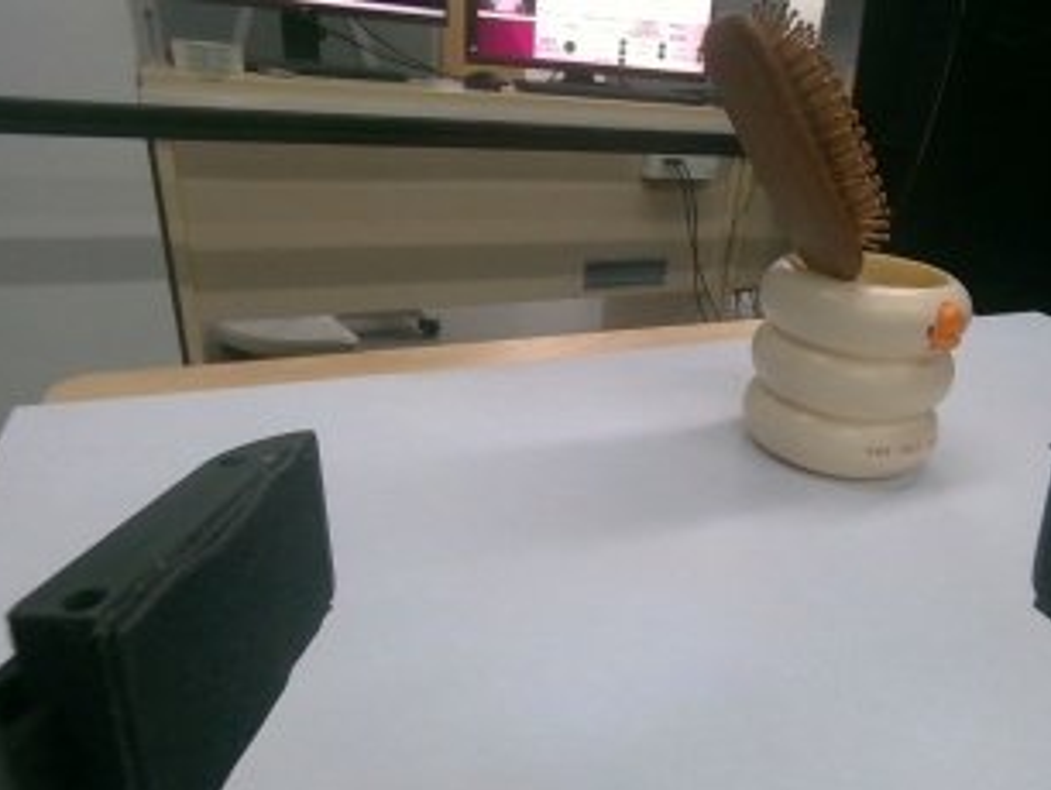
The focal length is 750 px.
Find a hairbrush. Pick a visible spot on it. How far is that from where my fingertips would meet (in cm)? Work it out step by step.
Where the fingertips would meet: pixel (665, 461), depth ≈ 11.4 cm
Hairbrush: pixel (771, 70), depth ≈ 29.7 cm
Ahead = object depth - fingertip depth = 29.7 - 11.4 = 18.3 cm
Right of the fingertips ≈ 5.8 cm
Down from the fingertips ≈ -14.4 cm
Straight-line distance = sqrt(ahead^2 + right^2 + down^2) = sqrt(18.3^2 + 5.8^2 + (-14.4)^2) = 24.0 cm
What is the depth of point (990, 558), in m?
0.325
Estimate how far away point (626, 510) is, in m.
0.337
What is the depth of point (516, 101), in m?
1.440
